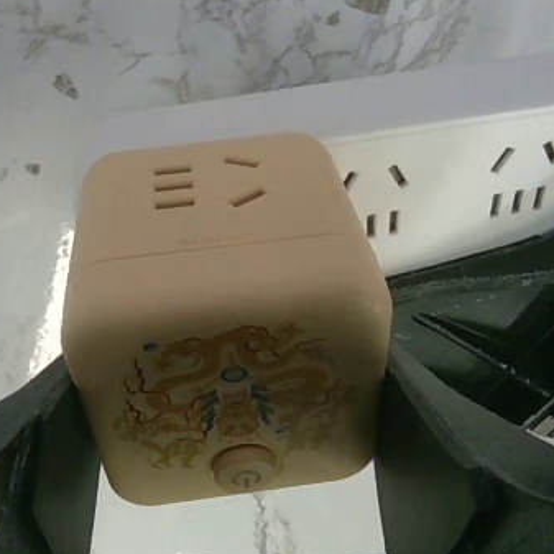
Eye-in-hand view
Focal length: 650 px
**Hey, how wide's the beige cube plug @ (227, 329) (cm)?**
5.5 cm

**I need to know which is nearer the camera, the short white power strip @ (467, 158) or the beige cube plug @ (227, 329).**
the beige cube plug

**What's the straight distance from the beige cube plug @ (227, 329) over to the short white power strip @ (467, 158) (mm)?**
90 mm

